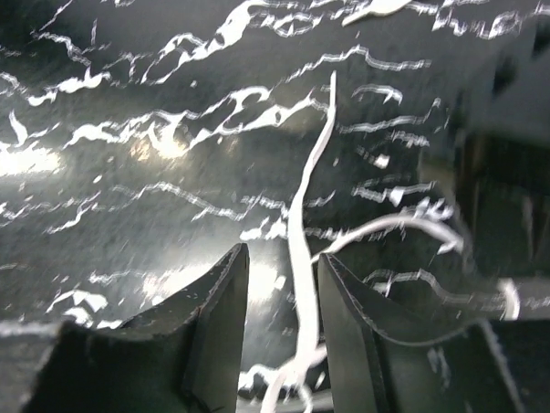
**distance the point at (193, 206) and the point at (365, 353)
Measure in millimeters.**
169

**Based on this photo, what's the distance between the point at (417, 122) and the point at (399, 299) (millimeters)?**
99

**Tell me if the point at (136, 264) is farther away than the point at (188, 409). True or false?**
True

